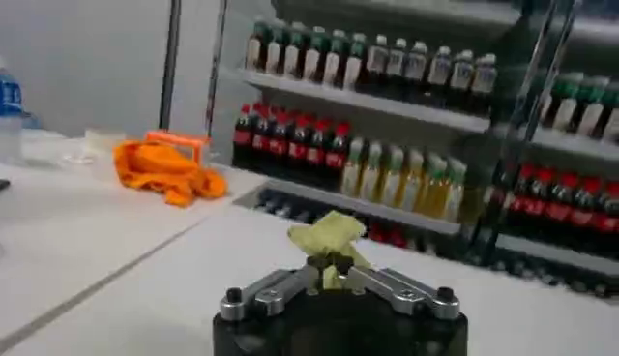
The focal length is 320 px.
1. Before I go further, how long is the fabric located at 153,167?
close to 9.5 inches
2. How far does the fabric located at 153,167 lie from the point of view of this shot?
Roughly 26.9 inches from the viewpoint.
